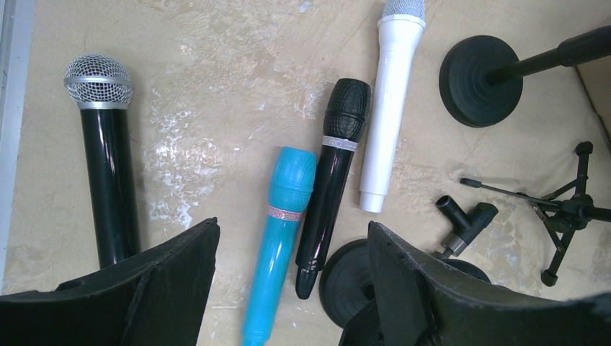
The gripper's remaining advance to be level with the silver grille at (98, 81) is fourteen centimetres.
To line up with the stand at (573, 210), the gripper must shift right.
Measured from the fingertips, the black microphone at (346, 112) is nineteen centimetres away.
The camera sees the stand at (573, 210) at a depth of thirty-four centimetres.
